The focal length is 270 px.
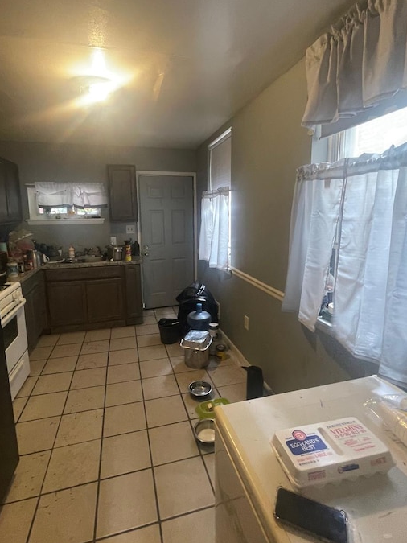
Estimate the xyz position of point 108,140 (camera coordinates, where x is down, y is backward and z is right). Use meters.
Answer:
(-1.70, -3.27, -1.22)

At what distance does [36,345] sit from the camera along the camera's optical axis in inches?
119

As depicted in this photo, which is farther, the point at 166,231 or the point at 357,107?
the point at 166,231

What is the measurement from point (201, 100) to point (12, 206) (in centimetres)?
251

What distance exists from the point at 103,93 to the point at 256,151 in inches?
50.4

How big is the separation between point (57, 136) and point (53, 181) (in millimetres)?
635

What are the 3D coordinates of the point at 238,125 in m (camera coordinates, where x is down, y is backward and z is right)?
(-1.37, -2.41, 0.32)

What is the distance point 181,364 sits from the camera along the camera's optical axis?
2.74 m

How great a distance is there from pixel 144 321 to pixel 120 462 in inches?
83.1

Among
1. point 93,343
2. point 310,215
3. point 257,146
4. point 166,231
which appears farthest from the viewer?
point 166,231

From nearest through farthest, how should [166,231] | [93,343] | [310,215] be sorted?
[310,215], [93,343], [166,231]

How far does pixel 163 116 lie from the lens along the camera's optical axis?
97.2 inches

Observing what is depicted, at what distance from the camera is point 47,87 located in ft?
5.93

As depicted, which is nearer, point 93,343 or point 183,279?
point 93,343

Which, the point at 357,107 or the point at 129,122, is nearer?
the point at 357,107

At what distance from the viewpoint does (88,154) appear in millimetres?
3485

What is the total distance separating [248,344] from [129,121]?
2487 millimetres

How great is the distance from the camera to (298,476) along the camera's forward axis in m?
0.68

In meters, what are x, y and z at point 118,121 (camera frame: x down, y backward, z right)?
(-1.53, -2.56, -0.86)

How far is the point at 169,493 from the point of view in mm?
1558

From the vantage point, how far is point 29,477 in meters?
1.61

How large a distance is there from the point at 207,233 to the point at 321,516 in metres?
2.75

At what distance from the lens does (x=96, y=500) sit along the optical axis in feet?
4.95
